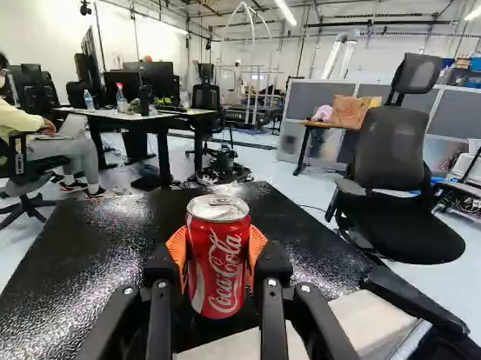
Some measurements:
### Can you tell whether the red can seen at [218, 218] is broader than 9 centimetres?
No.

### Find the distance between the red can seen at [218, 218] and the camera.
About 16.5 centimetres.

